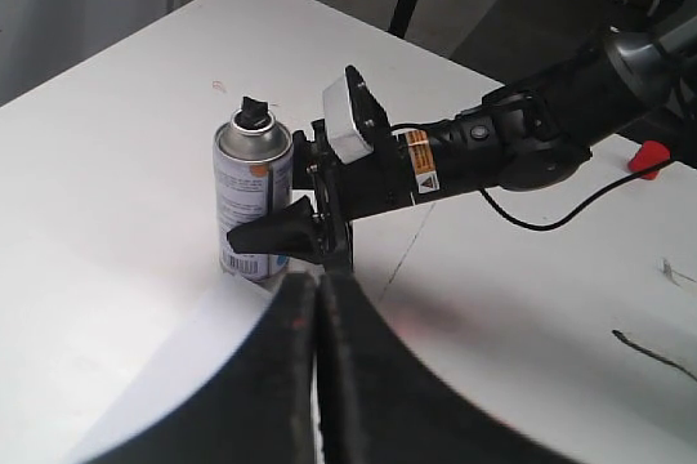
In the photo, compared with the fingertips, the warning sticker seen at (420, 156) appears higher.
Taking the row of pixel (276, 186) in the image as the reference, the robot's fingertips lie below it.
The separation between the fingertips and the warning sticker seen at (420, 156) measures 12 inches.
